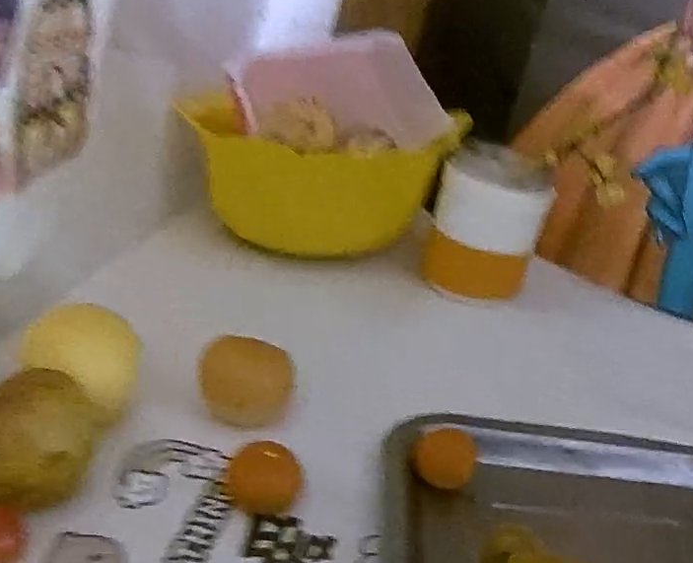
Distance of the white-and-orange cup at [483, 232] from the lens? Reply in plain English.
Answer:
The estimated depth of the white-and-orange cup at [483, 232] from the camera is 51.0 centimetres.
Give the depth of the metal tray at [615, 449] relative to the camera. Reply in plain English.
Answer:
The metal tray at [615, 449] is at a depth of 35.9 centimetres.
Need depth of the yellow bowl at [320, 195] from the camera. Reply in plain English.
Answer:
The photo places the yellow bowl at [320, 195] at a depth of 49.2 centimetres.
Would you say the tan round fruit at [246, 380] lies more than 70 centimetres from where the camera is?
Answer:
no
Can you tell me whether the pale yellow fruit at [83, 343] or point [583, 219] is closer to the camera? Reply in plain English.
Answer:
For the pale yellow fruit at [83, 343] versus point [583, 219], closer to the camera is the pale yellow fruit at [83, 343].
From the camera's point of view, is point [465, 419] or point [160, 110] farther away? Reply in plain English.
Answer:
Between point [160, 110] and point [465, 419], the one lying at greater depth is point [160, 110].
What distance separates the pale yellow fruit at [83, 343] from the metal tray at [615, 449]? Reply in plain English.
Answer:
As the crow flies, the pale yellow fruit at [83, 343] to the metal tray at [615, 449] is 27.1 centimetres.
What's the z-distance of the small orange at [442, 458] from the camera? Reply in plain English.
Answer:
The distance between the lens and the small orange at [442, 458] is 32.6 centimetres.
